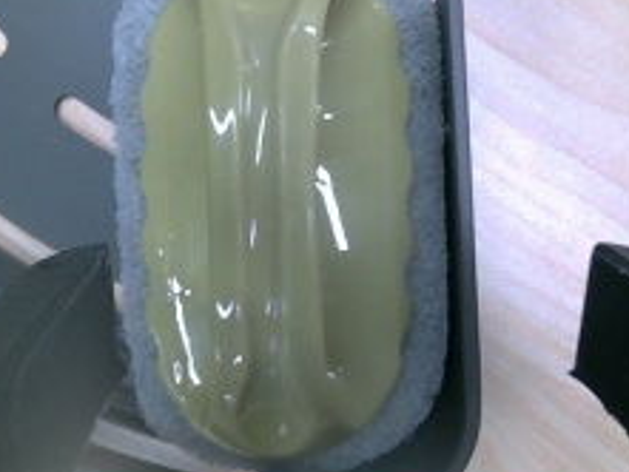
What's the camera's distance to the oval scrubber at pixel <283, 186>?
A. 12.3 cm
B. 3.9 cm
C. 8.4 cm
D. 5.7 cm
A
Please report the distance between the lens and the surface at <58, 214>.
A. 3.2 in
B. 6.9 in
B
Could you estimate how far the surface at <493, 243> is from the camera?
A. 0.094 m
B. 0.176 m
B
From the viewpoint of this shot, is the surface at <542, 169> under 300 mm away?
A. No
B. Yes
B
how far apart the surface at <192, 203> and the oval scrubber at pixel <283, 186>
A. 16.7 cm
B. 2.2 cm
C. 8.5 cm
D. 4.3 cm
B
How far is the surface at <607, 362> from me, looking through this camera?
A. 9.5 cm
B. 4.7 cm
A
